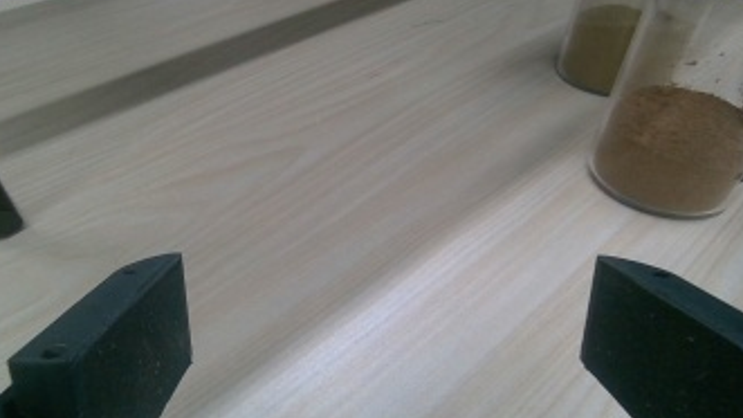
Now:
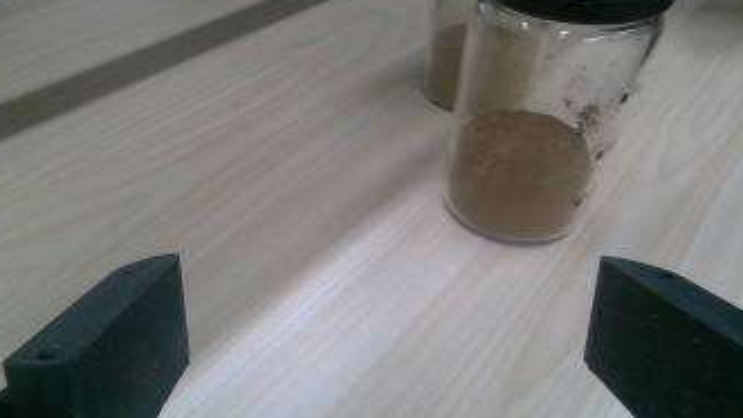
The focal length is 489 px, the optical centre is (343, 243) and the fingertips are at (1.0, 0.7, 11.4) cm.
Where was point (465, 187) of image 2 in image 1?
[619, 157]
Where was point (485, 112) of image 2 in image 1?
[641, 87]
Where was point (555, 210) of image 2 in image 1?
[718, 183]
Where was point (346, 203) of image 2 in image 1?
[491, 167]
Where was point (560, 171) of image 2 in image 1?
[725, 146]
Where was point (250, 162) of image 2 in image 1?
[394, 126]
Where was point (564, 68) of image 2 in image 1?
[737, 42]
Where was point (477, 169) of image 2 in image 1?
[637, 139]
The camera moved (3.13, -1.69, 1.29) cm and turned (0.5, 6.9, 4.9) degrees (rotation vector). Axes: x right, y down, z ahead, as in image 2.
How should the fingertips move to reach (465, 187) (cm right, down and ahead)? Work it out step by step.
Same point in image 1: (619, 157)
Lens distortion: small
Without the rotation = (619, 157) rotated by (-0.5, -6.9, -4.9) degrees = (538, 147)
Shift in x = 538 − 465 = 73 px
Pixels from centre = 538 − 343 = 195 px
Depth = (focal length × move right − pixels from centre × move ahead) / shift = (489 × 3.13 − 195 × 1.29) / 73 = (1530.57 − 251.55) / 73 = 1279.02 / 73 = 17.5 cm
Right of the camera = (x − centre x) × depth / focal length = (465 − 343) × 17.5 / 489 = 4.4 cm
Down from the camera = (y − centre y) × depth / focal length = (187 − 243) × 17.5 / 489 = -2.0 cm
From the fingertips = (right, down, depth) − fingertips = (4.4, -2.0, 17.5) − (1.0, 0.7, 11.4) = (3.4, -2.7, 6.1) cm
Between the fingers? no
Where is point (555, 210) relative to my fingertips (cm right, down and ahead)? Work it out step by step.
Same point in image 1: (718, 183)
Lens distortion: small
Without the rotation = (718, 183) rotated by (-0.5, -6.9, -4.9) degrees = (626, 165)
Shift in x = 626 − 555 = 71 px
Pixels from centre = 626 − 343 = 283 px
Depth = (focal length × move right − pixels from centre × move ahead) / shift = (489 × 3.13 − 283 × 1.29) / 71 = (1530.57 − 365.07) / 71 = 1165.5 / 71 = 16.4 cm
Right of the camera = (x − centre x) × depth / focal length = (555 − 343) × 16.4 / 489 = 7.1 cm
Down from the camera = (y − centre y) × depth / focal length = (210 − 243) × 16.4 / 489 = -1.1 cm
From the fingertips = (right, down, depth) − fingertips = (7.1, -1.1, 16.4) − (1.0, 0.7, 11.4) = (6.1, -1.8, 5.0) cm
Between the fingers? no
